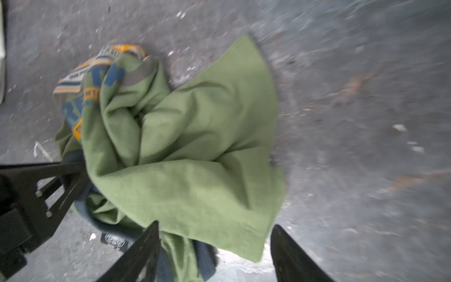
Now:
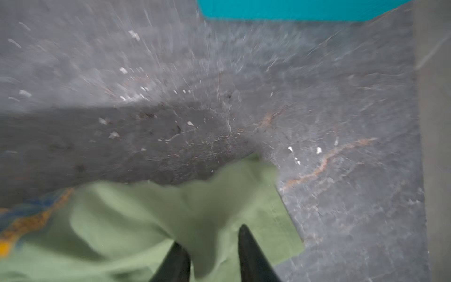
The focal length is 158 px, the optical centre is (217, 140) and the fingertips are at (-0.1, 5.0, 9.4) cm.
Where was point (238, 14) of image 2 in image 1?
out of view
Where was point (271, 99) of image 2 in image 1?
[358, 57]
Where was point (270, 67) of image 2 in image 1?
[356, 12]
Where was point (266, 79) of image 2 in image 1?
[348, 29]
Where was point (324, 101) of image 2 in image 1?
out of view
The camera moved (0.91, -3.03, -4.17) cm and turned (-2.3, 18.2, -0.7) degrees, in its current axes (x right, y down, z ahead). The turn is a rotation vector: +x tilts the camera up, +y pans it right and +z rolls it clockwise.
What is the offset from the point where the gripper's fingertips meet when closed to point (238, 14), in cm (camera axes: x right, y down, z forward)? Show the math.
In image 1: out of view, so can't triangulate
Estimated depth ~ 22.8 cm
Right of the camera ~ 3.2 cm
Down from the camera ~ -17.1 cm
Offset = (right, down, depth) - fingertips = (3.2, -17.1, 22.8) - (-0.1, 5.0, 9.4) = (3.3, -22.1, 13.4) cm
Between the fingers? no
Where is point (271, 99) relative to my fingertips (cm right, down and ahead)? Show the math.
In image 1: (358, 57)
Lens distortion: small
Corrected for the turn = (358, 57) rotated by (2.3, -18.2, 0.7) degrees = (288, 67)
Shift in y = 67 - 99 = -32 px
Pixels from centre = 67 - 140 = -73 px
Depth = (focal length * move down - pixels from centre * move ahead) / shift = (158 * (-3.03) - (-73) * (-4.17)) / (-32) = (-478.74 - 304.41) / (-32) = -783.15 / (-32) = 24.5 cm
Right of the camera ~ 8.4 cm
Down from the camera ~ -6.0 cm
Offset = (right, down, depth) - fingertips = (8.4, -6.0, 24.5) - (-0.1, 5.0, 9.4) = (8.5, -11.0, 15.1) cm
Between the fingers? no
